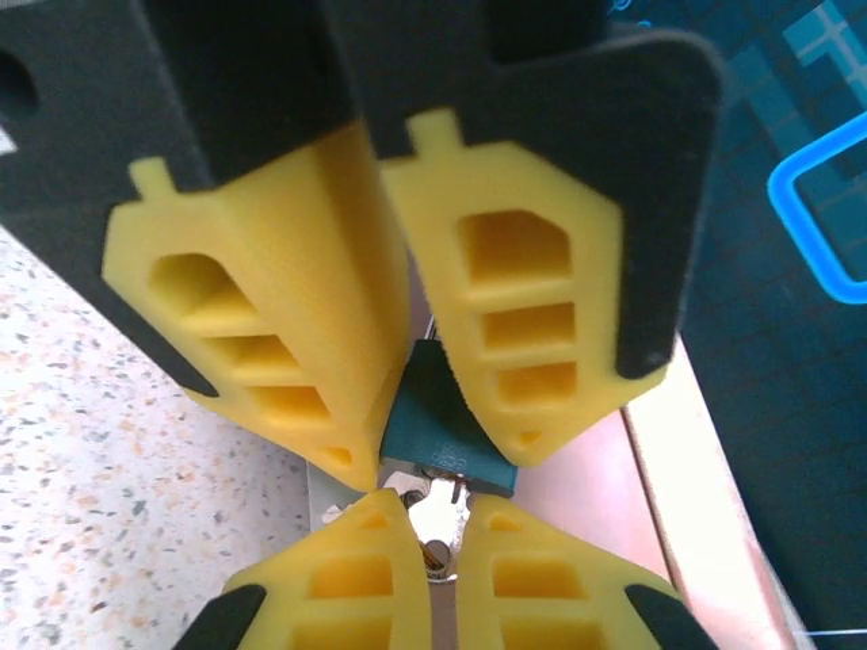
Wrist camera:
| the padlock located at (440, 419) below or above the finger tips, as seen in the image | above |
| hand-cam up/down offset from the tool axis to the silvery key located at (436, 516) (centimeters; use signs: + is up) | 0.9 |
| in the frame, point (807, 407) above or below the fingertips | above |
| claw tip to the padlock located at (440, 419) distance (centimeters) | 2.0 |
